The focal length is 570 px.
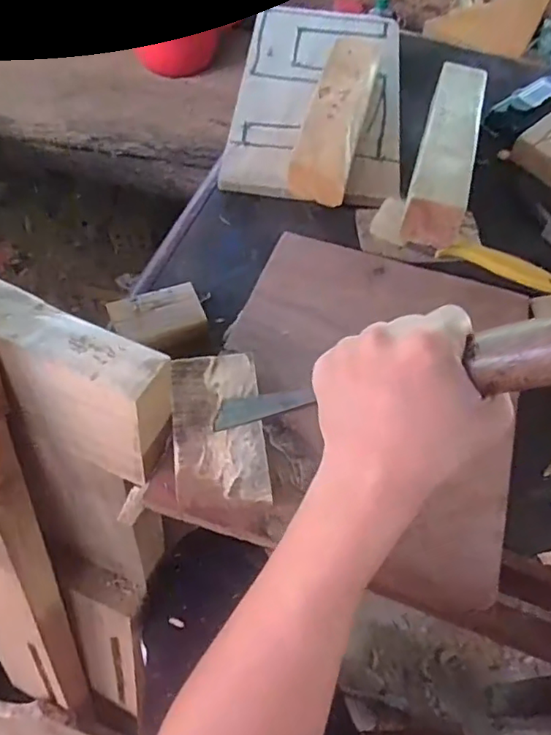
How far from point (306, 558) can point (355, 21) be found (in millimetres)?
670

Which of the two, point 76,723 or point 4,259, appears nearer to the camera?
point 76,723

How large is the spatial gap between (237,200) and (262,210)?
0.03 meters

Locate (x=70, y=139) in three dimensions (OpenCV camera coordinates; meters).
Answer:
(-0.388, -0.431, 1.079)

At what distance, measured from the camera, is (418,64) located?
0.65m

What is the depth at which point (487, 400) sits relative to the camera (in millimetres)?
278

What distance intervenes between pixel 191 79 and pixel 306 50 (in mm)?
353

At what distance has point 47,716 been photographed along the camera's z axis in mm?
685

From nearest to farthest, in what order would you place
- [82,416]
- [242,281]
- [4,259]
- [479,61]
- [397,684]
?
[82,416] < [242,281] < [479,61] < [397,684] < [4,259]

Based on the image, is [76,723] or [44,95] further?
[44,95]

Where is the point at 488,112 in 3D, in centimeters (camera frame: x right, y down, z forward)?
(22.7, -27.2, 60.8)

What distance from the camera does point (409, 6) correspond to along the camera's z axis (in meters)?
0.87

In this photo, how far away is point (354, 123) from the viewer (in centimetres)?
54.2

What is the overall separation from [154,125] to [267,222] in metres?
0.58

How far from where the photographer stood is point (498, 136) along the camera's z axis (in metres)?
0.60

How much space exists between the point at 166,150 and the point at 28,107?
28.9 centimetres

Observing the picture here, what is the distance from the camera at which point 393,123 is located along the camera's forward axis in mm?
597

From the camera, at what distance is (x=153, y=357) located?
33.6 centimetres

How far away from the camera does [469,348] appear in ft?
0.89

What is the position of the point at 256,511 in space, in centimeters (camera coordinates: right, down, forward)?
(-1.2, 9.2, 36.6)

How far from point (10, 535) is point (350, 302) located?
0.33 m

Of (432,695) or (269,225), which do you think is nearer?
(269,225)

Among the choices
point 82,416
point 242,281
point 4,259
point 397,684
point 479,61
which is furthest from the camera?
point 4,259
